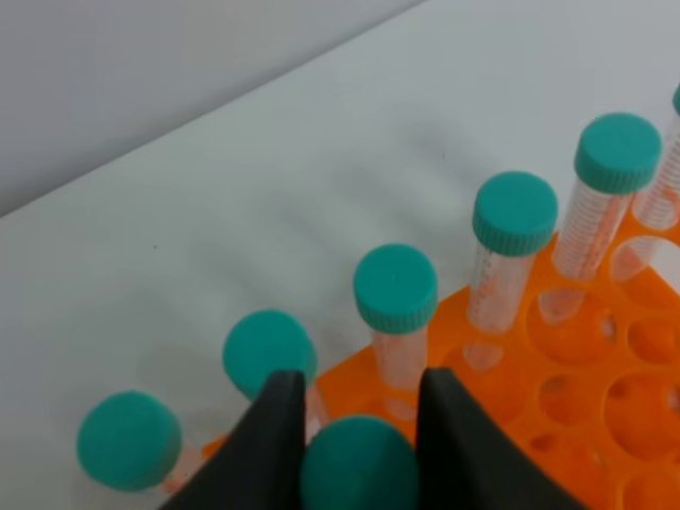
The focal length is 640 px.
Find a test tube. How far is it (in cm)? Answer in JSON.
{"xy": [357, 468], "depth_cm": 10.7}
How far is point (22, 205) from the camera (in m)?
0.36
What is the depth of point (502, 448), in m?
0.09
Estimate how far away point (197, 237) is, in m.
0.33
